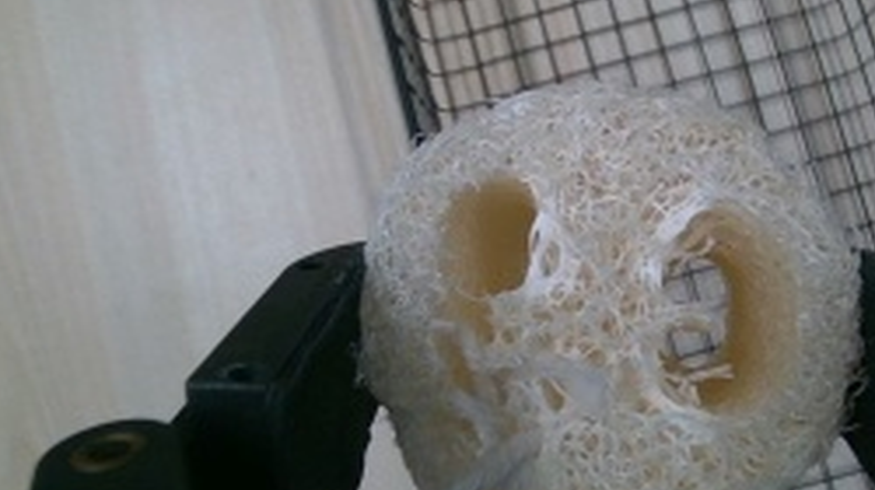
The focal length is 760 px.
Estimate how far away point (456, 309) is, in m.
0.084
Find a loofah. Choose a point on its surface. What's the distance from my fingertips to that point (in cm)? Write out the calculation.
Where the fingertips would meet: pixel (590, 282), depth ≈ 11.2 cm
Loofah: pixel (596, 446), depth ≈ 8.0 cm
Forward = object depth - fingertip depth = 8.0 - 11.2 = -3.2 cm
Right of the fingertips ≈ -0.2 cm
Down from the fingertips ≈ 1.5 cm
Total distance = sqrt(forward^2 + right^2 + down^2) = sqrt((-3.2)^2 + (-0.2)^2 + 1.5^2) = 3.5 cm
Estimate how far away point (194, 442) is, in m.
0.068
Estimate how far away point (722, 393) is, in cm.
8.5
